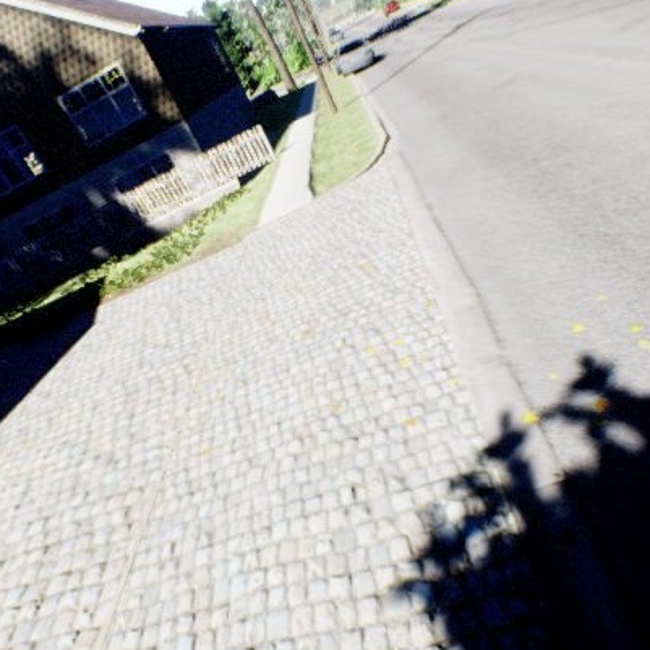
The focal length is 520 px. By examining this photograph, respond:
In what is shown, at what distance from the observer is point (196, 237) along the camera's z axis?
1347 cm

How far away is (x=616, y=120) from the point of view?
307 inches

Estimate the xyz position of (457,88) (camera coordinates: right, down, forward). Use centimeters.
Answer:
(361, -654, 1436)

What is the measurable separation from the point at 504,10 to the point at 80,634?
26.8 m

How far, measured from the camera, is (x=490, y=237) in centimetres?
653

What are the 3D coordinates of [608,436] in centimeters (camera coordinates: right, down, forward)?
(184, 72, 361)

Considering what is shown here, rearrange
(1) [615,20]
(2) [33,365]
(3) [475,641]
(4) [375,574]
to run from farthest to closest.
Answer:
(1) [615,20]
(2) [33,365]
(4) [375,574]
(3) [475,641]

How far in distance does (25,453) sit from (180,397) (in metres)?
2.70

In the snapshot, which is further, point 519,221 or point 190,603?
point 519,221

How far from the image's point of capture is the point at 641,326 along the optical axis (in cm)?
427

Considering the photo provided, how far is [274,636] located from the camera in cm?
335

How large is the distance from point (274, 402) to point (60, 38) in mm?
18940

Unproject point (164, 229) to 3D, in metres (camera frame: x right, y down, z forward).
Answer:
(-6.03, -3.60, 18.78)

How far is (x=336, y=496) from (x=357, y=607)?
883 millimetres

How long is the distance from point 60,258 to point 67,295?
18.7 ft

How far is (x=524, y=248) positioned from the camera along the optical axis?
598cm

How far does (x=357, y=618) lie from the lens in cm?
325

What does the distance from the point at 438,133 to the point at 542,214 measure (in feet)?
18.7

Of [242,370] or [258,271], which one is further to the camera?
[258,271]

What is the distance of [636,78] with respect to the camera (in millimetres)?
8884

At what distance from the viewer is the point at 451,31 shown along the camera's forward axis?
25479 millimetres

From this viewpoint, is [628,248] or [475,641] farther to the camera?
[628,248]

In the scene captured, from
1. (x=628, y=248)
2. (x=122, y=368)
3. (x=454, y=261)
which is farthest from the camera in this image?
(x=122, y=368)
